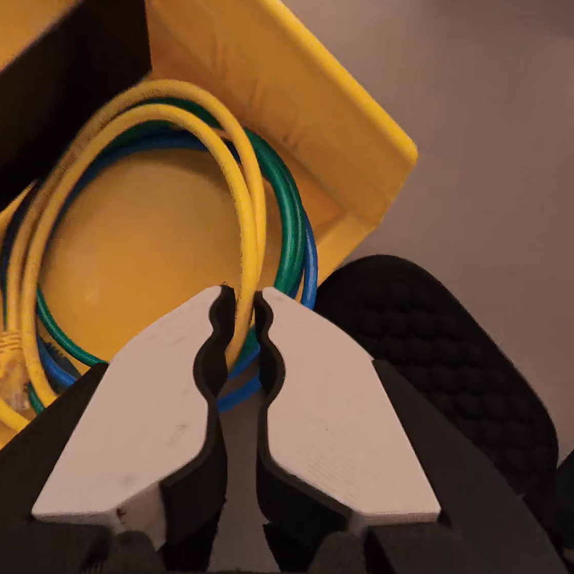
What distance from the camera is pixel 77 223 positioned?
227 mm

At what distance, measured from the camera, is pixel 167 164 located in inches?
9.47

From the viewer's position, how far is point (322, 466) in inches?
2.75

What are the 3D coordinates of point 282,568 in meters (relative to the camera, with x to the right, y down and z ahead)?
(-0.003, 0.170, 0.233)

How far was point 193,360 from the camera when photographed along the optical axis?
9.2 cm

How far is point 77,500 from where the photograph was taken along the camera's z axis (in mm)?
60

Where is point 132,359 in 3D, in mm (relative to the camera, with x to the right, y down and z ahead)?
(-36, 17, 91)

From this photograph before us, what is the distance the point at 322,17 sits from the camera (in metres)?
0.27

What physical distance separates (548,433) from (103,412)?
0.27 meters

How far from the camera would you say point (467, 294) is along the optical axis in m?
0.27

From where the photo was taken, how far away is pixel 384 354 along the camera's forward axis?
0.24 metres

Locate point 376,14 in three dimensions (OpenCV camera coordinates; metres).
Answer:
(0.053, -0.165, 0.276)

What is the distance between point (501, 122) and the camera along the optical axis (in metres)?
0.29
